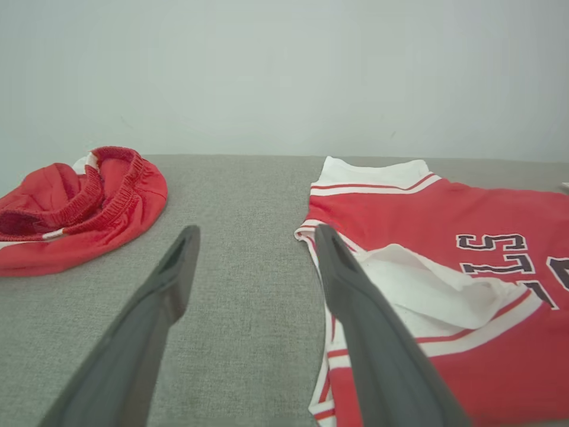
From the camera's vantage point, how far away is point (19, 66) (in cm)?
52.3

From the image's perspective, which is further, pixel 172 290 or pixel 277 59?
pixel 277 59

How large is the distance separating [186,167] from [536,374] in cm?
42.3

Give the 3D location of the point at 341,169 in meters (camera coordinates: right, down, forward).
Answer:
(0.077, -0.060, 0.415)

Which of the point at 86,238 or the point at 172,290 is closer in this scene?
the point at 172,290

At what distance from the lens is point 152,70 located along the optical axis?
1.813 ft

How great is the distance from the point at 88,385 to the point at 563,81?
2.891 ft

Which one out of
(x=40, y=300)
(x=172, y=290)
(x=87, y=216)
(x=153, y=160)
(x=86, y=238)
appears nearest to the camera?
(x=172, y=290)

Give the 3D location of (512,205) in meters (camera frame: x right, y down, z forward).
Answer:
(0.252, -0.009, 0.341)

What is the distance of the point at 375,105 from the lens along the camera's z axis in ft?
2.039

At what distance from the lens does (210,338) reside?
19.9 centimetres

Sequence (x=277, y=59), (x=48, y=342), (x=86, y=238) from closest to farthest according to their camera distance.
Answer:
1. (x=48, y=342)
2. (x=86, y=238)
3. (x=277, y=59)

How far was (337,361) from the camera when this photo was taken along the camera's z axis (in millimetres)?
191

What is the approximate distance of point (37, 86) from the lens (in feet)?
1.785

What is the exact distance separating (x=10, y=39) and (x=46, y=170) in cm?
46.0

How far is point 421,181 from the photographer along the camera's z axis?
366mm

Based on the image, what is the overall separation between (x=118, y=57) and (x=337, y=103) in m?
0.444

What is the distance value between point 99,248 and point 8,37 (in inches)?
22.96

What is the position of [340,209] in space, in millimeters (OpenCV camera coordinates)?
(57, -4, 310)

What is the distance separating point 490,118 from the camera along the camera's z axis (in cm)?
65.2

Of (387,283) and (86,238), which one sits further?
(86,238)

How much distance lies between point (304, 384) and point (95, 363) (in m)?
0.158

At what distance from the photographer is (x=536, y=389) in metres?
0.181
